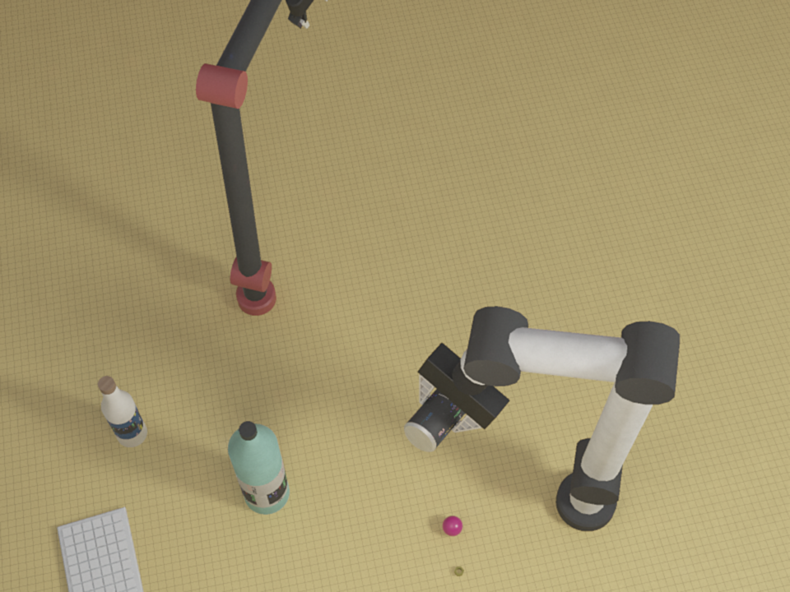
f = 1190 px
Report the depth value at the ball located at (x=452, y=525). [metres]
approx. 2.20 meters

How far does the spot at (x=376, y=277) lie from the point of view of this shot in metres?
approx. 2.51 meters

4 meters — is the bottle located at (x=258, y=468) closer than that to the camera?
yes

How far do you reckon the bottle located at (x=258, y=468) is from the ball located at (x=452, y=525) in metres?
approx. 0.39 meters

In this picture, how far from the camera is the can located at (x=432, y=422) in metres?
approx. 1.99 meters

